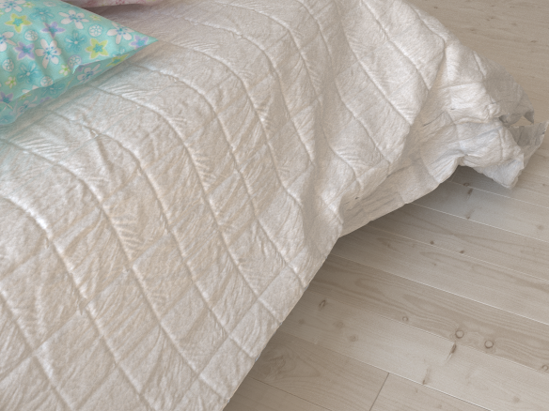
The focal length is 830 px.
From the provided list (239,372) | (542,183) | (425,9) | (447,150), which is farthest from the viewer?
(425,9)

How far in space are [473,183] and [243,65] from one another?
78 cm

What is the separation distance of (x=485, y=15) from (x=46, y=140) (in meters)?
1.84

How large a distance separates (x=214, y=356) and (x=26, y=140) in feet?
1.16

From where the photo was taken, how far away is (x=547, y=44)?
2.34 m

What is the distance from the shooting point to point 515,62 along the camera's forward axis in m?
2.26

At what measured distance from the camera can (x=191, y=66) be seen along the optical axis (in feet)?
3.81

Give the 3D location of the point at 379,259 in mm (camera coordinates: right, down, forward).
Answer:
(198, 100, 1597)

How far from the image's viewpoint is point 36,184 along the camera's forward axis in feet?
3.04

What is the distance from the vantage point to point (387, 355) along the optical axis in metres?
1.41

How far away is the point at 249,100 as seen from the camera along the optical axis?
1189mm

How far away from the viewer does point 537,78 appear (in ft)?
7.15

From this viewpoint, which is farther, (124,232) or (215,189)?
(215,189)

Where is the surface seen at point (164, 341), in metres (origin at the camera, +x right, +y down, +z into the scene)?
(-0.13, 0.16, 1.01)

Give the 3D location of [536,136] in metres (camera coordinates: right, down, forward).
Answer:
(0.59, -0.16, 1.88)

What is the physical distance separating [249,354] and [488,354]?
500 mm

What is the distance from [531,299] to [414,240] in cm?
25

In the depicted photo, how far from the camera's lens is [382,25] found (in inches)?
58.0

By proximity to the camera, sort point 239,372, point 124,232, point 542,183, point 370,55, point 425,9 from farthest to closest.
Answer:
point 425,9, point 542,183, point 370,55, point 239,372, point 124,232

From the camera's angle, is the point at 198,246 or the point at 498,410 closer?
the point at 198,246

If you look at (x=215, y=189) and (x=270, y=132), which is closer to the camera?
(x=215, y=189)

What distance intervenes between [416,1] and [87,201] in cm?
190

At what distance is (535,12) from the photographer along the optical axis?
253cm
